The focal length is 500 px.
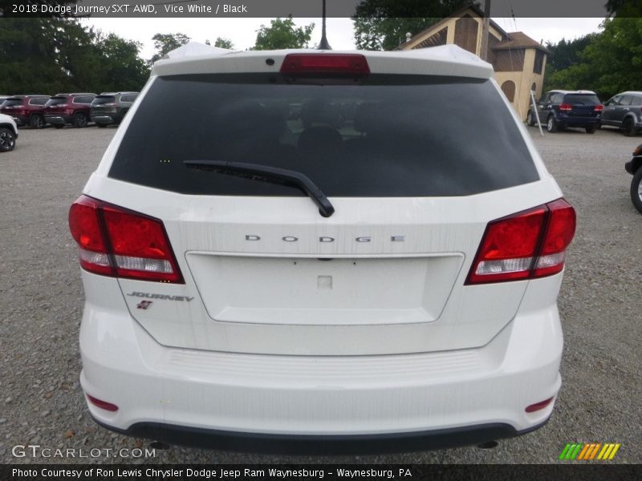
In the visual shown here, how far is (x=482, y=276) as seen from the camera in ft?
5.62

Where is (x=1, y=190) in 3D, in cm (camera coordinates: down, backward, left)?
(-94, -935, 602)

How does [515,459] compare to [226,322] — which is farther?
[515,459]

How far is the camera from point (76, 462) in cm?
237

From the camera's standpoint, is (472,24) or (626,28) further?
(472,24)

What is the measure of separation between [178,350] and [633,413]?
8.17 ft

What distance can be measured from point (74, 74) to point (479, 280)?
56367 millimetres

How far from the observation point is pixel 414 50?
6.96 feet

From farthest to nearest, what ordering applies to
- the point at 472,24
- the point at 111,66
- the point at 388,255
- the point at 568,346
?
the point at 111,66
the point at 472,24
the point at 568,346
the point at 388,255

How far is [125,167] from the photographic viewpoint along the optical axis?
1.80m

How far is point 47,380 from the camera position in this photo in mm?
2994

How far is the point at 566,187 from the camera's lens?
933 cm

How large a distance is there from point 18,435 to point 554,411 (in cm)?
283

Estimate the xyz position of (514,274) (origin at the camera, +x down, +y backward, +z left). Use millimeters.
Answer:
(120, -1749, -680)

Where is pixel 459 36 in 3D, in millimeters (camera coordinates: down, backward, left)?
(-16364, -39781, -11091)

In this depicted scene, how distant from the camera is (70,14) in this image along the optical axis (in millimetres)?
48656

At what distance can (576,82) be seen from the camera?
34375 millimetres

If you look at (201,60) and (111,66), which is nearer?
(201,60)

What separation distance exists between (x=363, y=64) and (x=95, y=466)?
218 centimetres

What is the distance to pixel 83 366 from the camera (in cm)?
190

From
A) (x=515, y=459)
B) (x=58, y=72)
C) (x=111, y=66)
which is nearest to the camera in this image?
(x=515, y=459)

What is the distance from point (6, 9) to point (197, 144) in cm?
5455

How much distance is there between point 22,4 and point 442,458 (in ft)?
186
